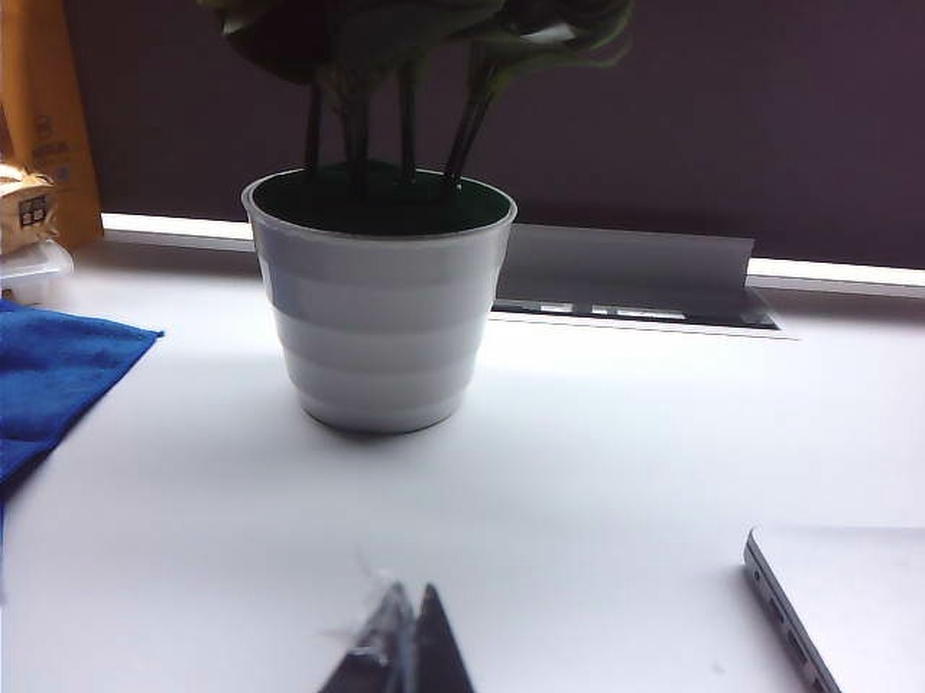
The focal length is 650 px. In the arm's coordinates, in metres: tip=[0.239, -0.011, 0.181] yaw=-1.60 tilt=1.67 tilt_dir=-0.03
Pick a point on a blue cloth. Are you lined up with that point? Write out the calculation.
Blue cloth: at (59, 383)
Going straight down, the gripper lands: below the image
Offset right in the image ≈ -0.251 m
Offset up in the image ≈ 0.301 m
Image right, in the arm's axes = (cos(yaw), sin(yaw)) = (cos(-1.60), sin(-1.60)) = (-0.029, -1.000)
Image up, in the arm's axes = (-sin(yaw), cos(yaw)) = (1.000, -0.029)
Move = offset right · image right + offset up · image up = -0.251 · (-0.029, -1.000) + 0.301 · (1.000, -0.029) = (0.308, 0.242) m
Goal = tip + move = (0.239, -0.011) + (0.308, 0.242) = (0.547, 0.231) m
Distance to move = √(0.308² + 0.242²) = 0.392 m
Lined up (within 0.02 m)? 0.392 ≥ 0.02, so no
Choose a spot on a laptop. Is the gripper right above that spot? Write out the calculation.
Laptop: at (847, 605)
Going straight down, the gripper lands: below the image
Offset right in the image ≈ 0.170 m
Offset up in the image ≈ 0.142 m
Image right, in the arm's axes = (cos(yaw), sin(yaw)) = (cos(-1.60), sin(-1.60)) = (-0.029, -1.000)
Image up, in the arm's axes = (-sin(yaw), cos(yaw)) = (1.000, -0.029)
Move = offset right · image right + offset up · image up = 0.170 · (-0.029, -1.000) + 0.142 · (1.000, -0.029) = (0.137, -0.174) m
Goal = tip + move = (0.239, -0.011) + (0.137, -0.174) = (0.376, -0.185) m
Distance to move = √(0.137² + (-0.174)²) = 0.221 m
Lined up (within 0.02 m)? 0.221 ≥ 0.02, so no
